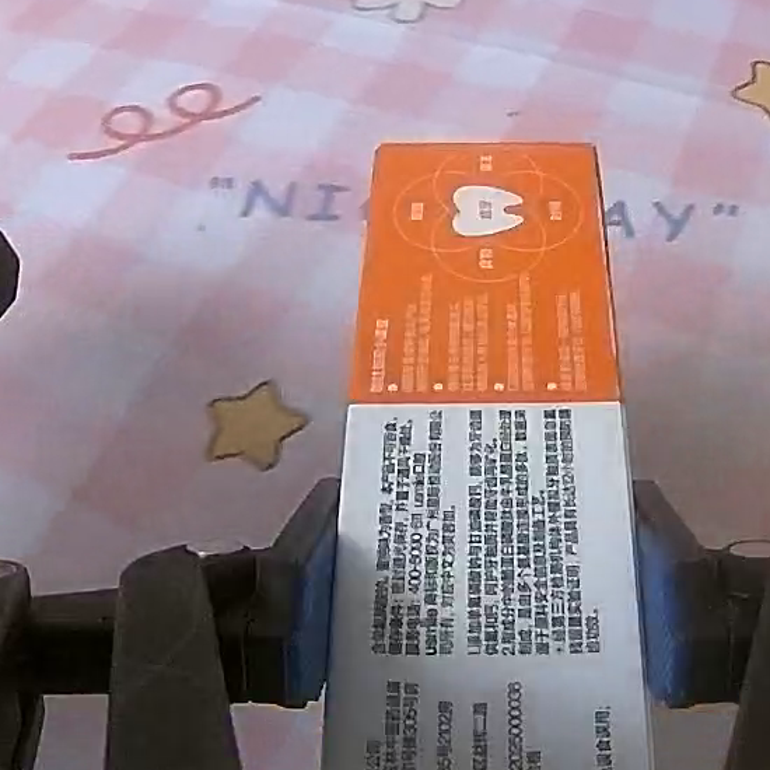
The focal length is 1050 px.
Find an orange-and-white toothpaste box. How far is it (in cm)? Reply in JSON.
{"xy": [489, 368], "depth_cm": 13.6}
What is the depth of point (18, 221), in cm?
30.9
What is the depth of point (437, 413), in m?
0.132
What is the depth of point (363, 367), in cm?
13.7
